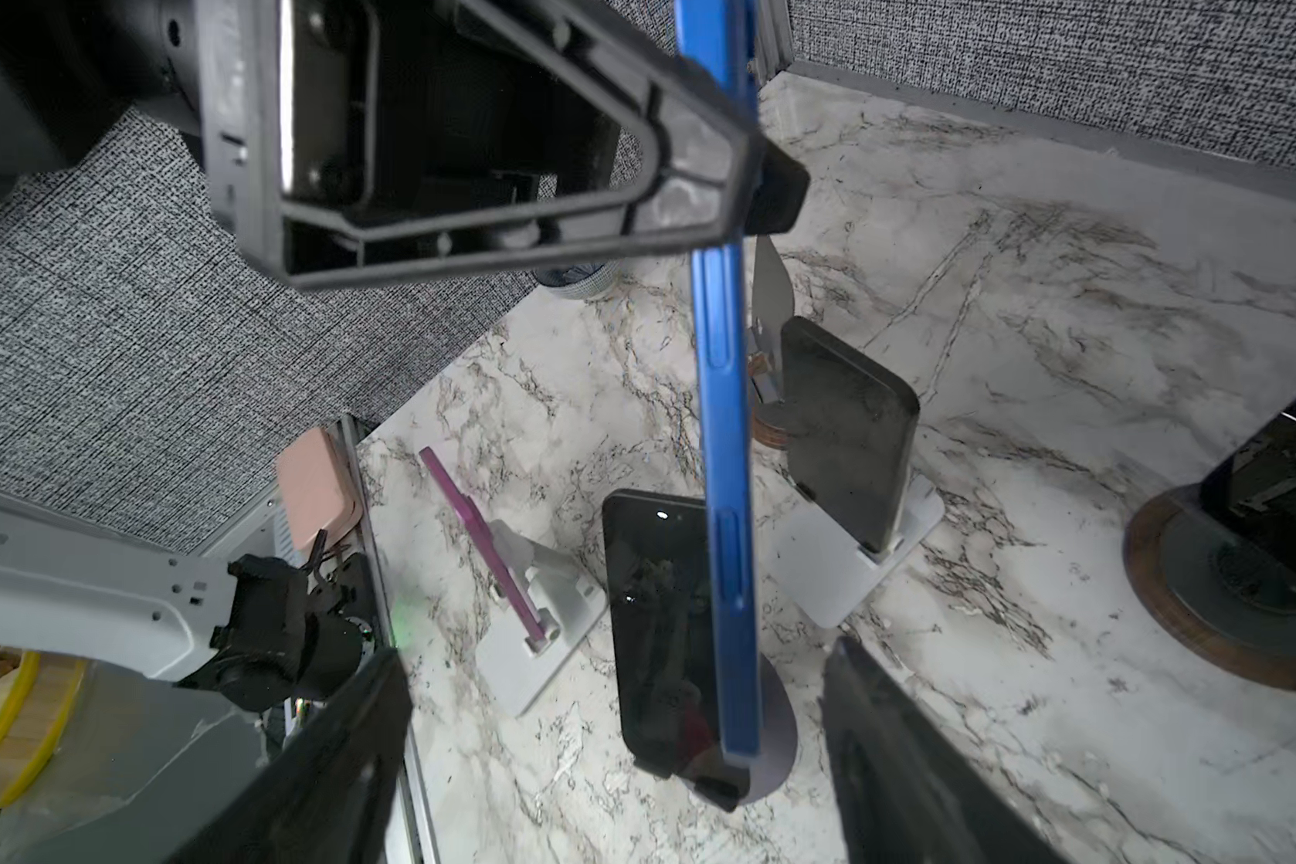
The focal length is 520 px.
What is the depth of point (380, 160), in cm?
9.0
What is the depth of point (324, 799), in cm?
6.8
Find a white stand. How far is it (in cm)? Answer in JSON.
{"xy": [816, 563], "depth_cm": 34.4}
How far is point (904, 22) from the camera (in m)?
0.541
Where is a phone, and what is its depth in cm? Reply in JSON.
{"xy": [652, 524], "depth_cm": 25.1}
